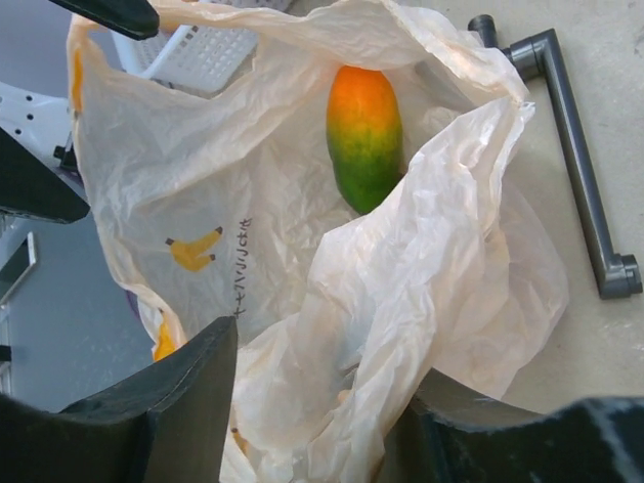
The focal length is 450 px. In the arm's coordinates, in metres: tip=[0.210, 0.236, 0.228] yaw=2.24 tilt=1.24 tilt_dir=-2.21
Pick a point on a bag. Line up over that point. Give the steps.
Bag: pixel (199, 256)
Spot straight below the gripper: (477, 369)
Gap right in the picture ≈ -0.138 m
Gap up in the picture ≈ 0.074 m
Picture right, in the arm's axes = (cos(yaw), sin(yaw)) = (cos(2.24), sin(2.24)) = (-0.620, 0.784)
Picture up, in the arm's axes = (-sin(yaw), cos(yaw)) = (-0.784, -0.620)
Move = gap right × picture right + gap up × picture up = -0.138 × (-0.620, 0.784) + 0.074 × (-0.784, -0.620) = (0.028, -0.154) m
Goal = tip + move = (0.210, 0.236) + (0.028, -0.154) = (0.238, 0.082) m
Distance to move = √(0.028² + (-0.154)²) = 0.157 m
Already lined up (within 0.02 m)? 0.157 ≥ 0.02, so no
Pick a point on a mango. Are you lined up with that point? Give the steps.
Mango: pixel (365, 122)
Spot straight below the gripper: (477, 369)
Gap right in the picture ≈ -0.030 m
Gap up in the picture ≈ 0.167 m
Picture right, in the arm's axes = (cos(yaw), sin(yaw)) = (cos(2.24), sin(2.24)) = (-0.620, 0.784)
Picture up, in the arm's axes = (-sin(yaw), cos(yaw)) = (-0.784, -0.620)
Move = gap right × picture right + gap up × picture up = -0.030 × (-0.620, 0.784) + 0.167 × (-0.784, -0.620) = (-0.112, -0.127) m
Goal = tip + move = (0.210, 0.236) + (-0.112, -0.127) = (0.098, 0.109) m
Distance to move = √((-0.112)² + (-0.127)²) = 0.169 m
Lined up (within 0.02 m)? 0.169 ≥ 0.02, so no
